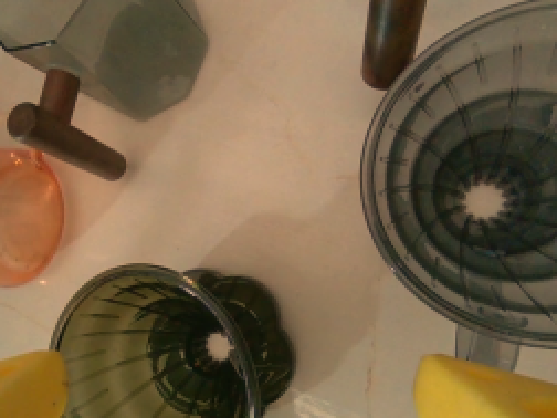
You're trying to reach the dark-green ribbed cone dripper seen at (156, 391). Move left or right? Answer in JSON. {"answer": "left"}
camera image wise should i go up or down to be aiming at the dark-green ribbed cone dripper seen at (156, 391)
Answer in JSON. {"answer": "down"}
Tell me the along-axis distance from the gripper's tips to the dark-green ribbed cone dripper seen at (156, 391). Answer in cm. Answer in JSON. {"answer_cm": 8.2}
